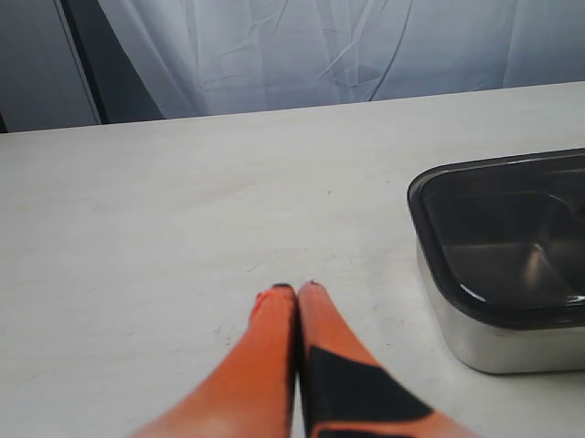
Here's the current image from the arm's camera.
Is the point at 264,65 or the point at 465,132 the nearer one? -> the point at 465,132
please estimate depth for the point at 158,229
Use cm. -> 45.4cm
From the camera, how far is the point at 148,359? Use cm. -> 32.5cm
Which is further off, the point at 69,58 or the point at 407,119? -> the point at 69,58
I want to know how far the point at 264,65 is from the point at 148,359. Use cm. -> 53.1cm
In this picture, how far from the camera is the point at 427,130? Use cm. -> 59.7cm
How far apart are the point at 158,229 and the point at 427,130 in real space, point to point? Use cm. -> 36.5cm
